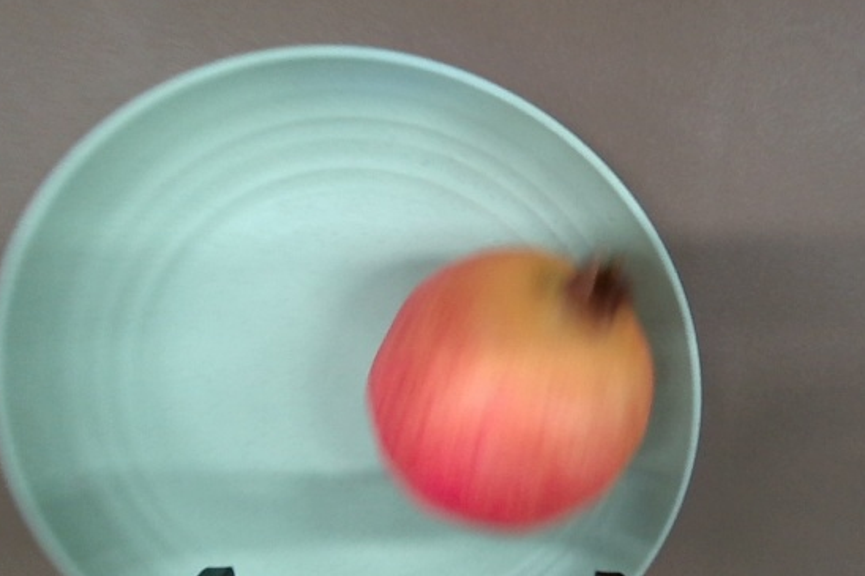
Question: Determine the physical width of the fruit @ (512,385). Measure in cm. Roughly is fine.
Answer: 8 centimeters

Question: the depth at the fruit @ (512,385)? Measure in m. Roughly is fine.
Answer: 0.16 meters

